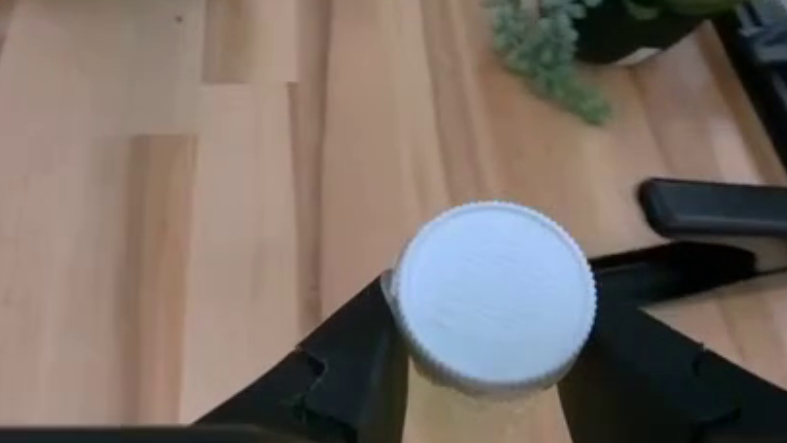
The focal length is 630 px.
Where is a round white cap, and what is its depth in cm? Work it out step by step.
Position in the image: (494, 280)
Opposite edges: (391, 298), (595, 298)
Apparent size = 595 - 391 = 204 px
Actual size ~ 2.8 cm
Distance = focal length * actual size / apparent size = 630 * 2.8 / 204 = 8.6 cm
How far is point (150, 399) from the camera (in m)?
0.227
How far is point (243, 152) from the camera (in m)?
0.287
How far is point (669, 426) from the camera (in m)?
0.065
